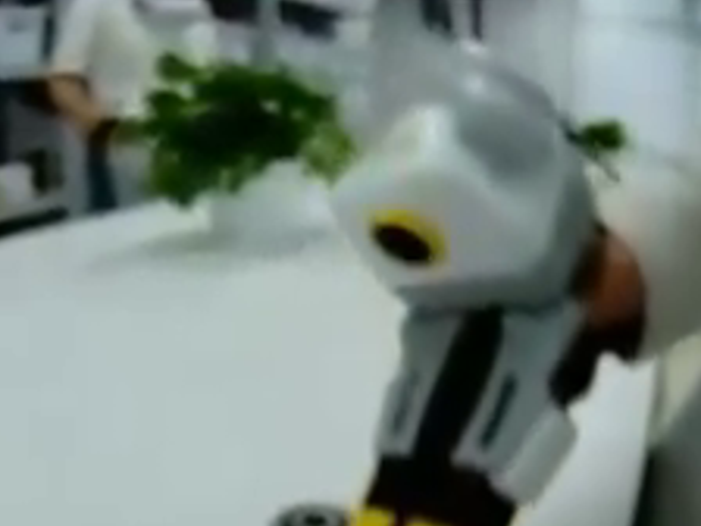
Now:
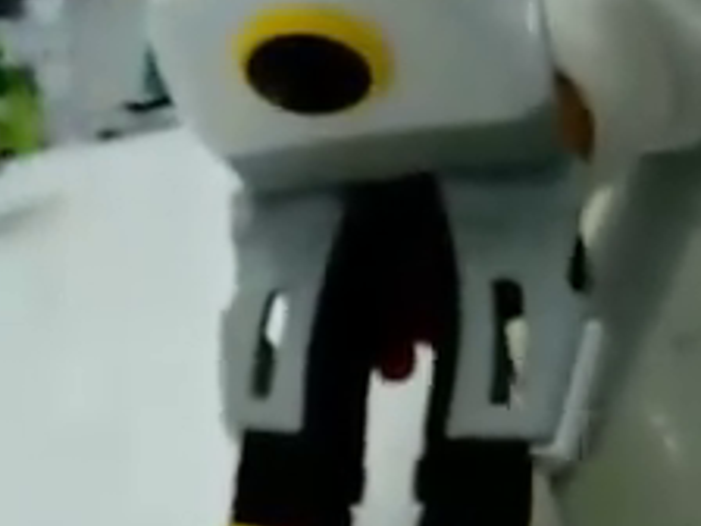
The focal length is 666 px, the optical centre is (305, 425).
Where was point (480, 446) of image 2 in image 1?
moved
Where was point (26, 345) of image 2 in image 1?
[324, 340]
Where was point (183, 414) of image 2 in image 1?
hidden
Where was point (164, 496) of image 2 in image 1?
hidden
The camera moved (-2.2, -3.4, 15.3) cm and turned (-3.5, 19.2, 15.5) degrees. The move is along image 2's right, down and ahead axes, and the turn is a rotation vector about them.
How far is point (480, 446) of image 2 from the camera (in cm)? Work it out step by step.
Same point in image 1: it moved, so can't triangulate
Estimated depth ≈ 12.8 cm
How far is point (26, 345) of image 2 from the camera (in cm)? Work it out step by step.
Same point in image 1: (324, 340)
Lens distortion: too large to triangulate
Estimated depth ≈ 37.9 cm
